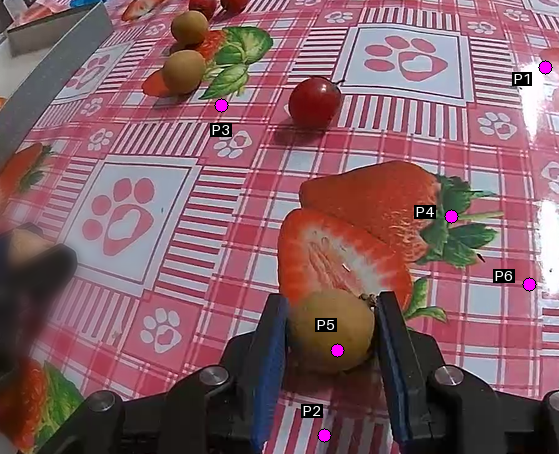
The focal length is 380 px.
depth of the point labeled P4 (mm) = 136
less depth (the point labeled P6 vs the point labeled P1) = point labeled P6
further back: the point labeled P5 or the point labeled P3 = point labeled P3
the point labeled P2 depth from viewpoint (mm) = 108
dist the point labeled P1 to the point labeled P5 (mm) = 196
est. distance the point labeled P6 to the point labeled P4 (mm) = 41
